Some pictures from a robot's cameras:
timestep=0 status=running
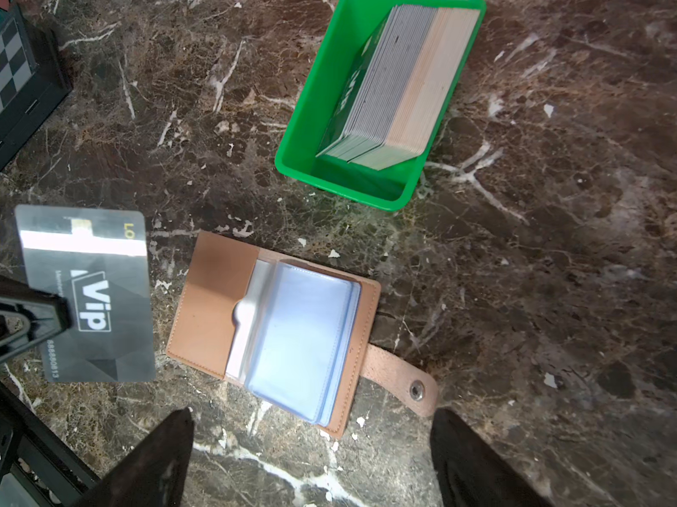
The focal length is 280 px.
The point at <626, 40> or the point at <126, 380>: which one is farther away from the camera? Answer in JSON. {"estimate": "point at <626, 40>"}
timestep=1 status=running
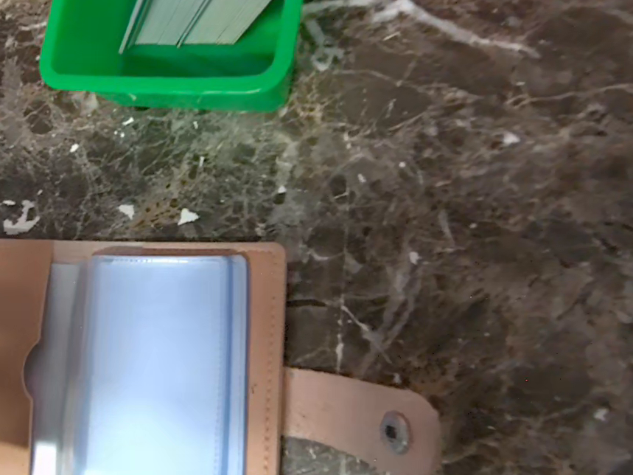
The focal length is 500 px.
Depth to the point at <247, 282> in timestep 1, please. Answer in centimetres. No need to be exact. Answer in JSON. {"estimate_cm": 18}
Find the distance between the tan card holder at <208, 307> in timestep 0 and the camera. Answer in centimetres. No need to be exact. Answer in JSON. {"estimate_cm": 23}
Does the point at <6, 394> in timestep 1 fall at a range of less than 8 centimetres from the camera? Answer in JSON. {"estimate": false}
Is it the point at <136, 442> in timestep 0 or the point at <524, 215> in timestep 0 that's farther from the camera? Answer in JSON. {"estimate": "point at <136, 442> in timestep 0"}
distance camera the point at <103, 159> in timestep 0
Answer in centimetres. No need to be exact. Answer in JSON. {"estimate_cm": 30}
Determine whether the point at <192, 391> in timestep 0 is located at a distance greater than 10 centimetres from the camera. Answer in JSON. {"estimate": true}
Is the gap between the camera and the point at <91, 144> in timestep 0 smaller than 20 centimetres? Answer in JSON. {"estimate": false}
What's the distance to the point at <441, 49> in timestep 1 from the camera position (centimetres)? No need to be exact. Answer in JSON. {"estimate_cm": 19}
